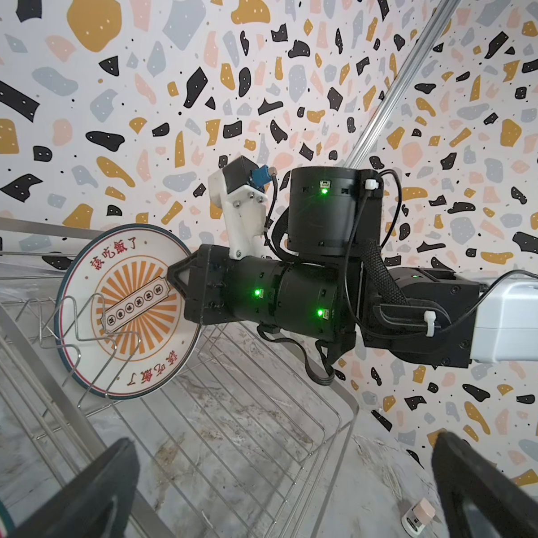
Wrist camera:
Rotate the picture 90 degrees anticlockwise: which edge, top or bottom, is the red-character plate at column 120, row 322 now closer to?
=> bottom
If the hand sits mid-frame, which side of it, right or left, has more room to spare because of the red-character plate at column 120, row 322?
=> right
